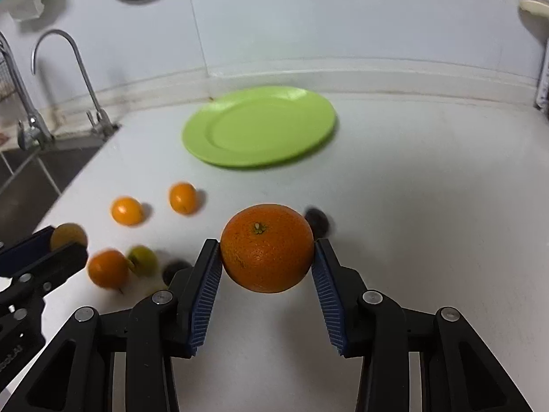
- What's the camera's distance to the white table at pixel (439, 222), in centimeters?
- Depth: 22.1 centimeters.
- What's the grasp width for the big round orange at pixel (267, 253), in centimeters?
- That'd be about 3.8 centimeters.
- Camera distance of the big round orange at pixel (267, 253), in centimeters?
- Its depth is about 10.1 centimeters.
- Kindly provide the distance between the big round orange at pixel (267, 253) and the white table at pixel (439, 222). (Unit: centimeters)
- The distance is about 20.6 centimeters.
